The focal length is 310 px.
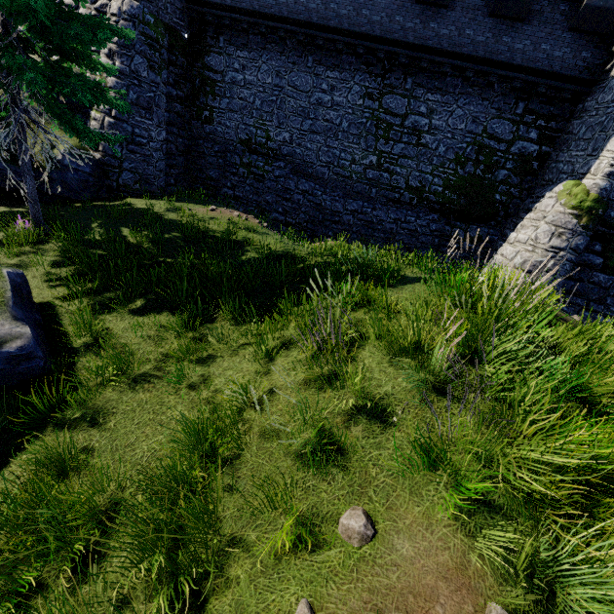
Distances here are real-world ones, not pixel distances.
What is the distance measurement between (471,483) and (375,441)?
3.52ft

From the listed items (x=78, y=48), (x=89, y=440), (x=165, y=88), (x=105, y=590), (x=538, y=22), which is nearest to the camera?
(x=105, y=590)

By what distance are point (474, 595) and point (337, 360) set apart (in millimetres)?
2746

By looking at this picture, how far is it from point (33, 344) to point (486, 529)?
7.06m

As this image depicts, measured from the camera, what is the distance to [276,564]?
318 centimetres

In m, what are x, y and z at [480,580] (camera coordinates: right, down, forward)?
(1.53, 2.41, 2.74)

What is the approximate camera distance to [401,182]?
53.9 feet

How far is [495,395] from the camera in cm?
406

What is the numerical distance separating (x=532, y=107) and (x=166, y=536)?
18.9 metres

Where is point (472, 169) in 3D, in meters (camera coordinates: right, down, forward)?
(8.04, -6.72, 15.26)

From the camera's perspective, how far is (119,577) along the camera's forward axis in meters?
3.40

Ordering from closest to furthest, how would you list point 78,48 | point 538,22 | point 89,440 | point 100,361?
point 89,440, point 100,361, point 78,48, point 538,22

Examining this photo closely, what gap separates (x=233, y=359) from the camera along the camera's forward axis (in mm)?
6036

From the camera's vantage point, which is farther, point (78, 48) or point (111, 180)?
point (111, 180)

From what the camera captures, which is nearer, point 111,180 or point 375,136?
point 111,180

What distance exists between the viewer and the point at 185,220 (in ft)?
41.7

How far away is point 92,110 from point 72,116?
689cm

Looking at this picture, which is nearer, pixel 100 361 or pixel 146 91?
pixel 100 361

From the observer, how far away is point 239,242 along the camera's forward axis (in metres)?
11.7

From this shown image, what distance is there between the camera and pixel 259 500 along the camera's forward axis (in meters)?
3.76

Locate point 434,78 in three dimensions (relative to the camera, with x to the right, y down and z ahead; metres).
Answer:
(5.81, -10.45, 14.35)

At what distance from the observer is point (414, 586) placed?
8.79ft

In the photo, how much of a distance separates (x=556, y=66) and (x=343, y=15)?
30.1ft
